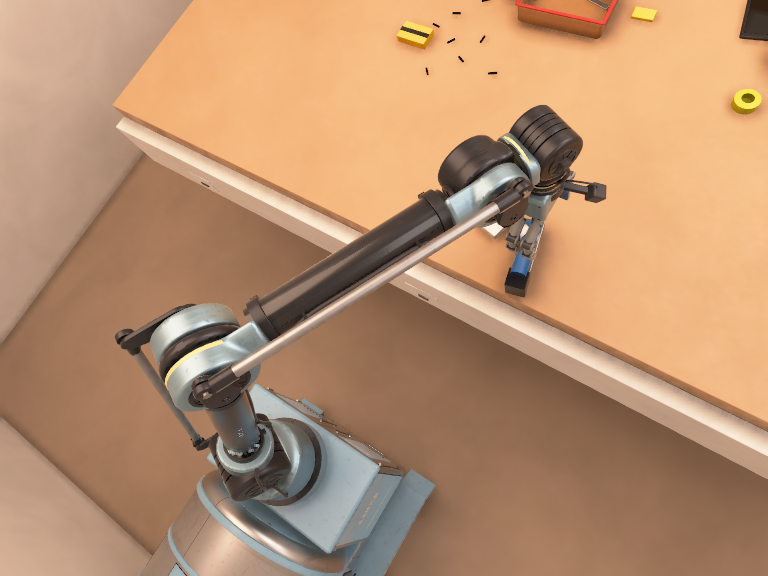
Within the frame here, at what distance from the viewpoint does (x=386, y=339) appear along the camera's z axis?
2014mm

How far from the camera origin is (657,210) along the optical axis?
1.07 m

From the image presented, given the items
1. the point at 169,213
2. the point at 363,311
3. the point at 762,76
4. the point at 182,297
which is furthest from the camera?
the point at 169,213

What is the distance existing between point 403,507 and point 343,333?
67.4cm

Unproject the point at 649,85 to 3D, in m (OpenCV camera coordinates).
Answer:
(0.570, -0.435, 1.167)

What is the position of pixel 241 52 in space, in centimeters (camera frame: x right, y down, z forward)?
(-39.0, -64.5, 148.8)

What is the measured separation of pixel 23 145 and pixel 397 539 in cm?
202.7

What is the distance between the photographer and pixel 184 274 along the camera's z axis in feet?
7.62

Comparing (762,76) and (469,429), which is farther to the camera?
(469,429)

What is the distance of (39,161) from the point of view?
2218 millimetres

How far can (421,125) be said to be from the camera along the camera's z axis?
1.27 metres

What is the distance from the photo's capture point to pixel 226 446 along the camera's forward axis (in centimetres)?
97.5

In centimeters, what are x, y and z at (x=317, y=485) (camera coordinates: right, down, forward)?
(-15.5, 46.1, 126.9)

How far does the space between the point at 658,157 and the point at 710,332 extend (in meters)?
0.37

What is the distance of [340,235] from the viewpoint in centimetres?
128.1

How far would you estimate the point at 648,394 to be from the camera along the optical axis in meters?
1.01

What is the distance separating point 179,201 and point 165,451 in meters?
1.09

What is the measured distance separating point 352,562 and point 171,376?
117.2 cm

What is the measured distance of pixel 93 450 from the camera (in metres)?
2.15

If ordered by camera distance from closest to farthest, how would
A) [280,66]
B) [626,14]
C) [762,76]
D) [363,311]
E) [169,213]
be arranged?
[762,76] → [626,14] → [280,66] → [363,311] → [169,213]

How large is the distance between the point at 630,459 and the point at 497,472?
1.350 ft

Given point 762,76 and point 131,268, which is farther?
point 131,268
